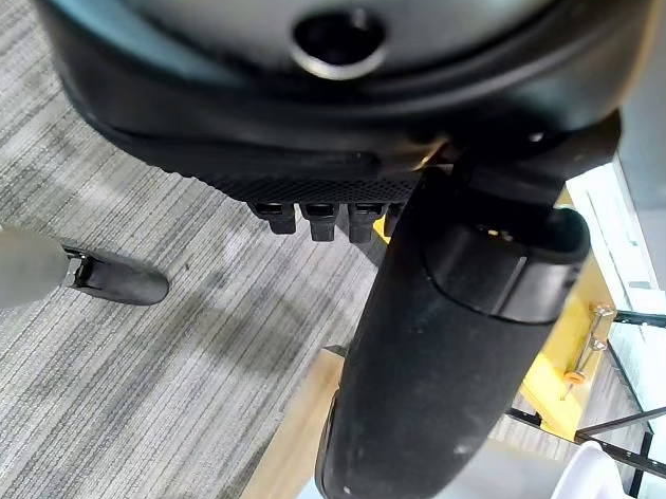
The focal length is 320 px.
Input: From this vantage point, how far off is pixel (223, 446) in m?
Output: 0.570
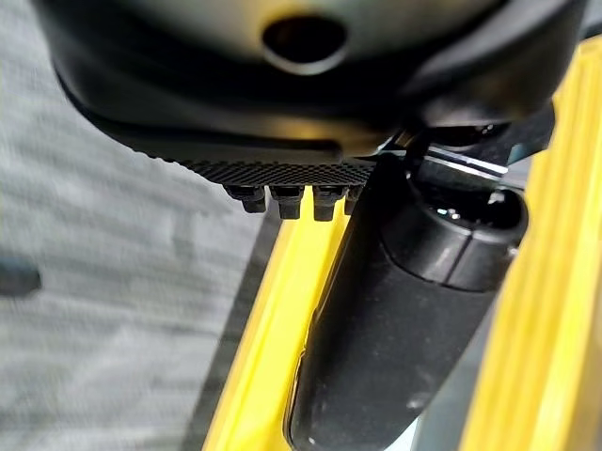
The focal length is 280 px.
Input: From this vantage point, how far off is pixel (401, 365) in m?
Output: 0.077
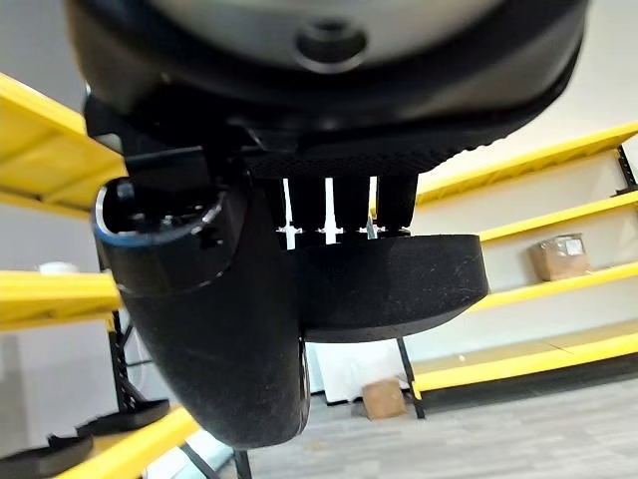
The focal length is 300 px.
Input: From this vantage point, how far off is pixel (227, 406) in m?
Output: 0.084
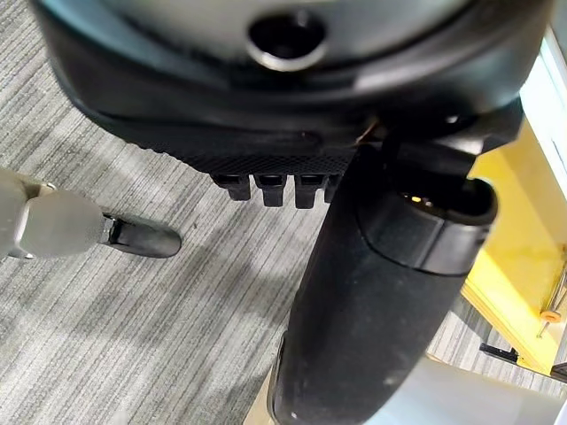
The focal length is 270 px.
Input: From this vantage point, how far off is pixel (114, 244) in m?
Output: 0.478
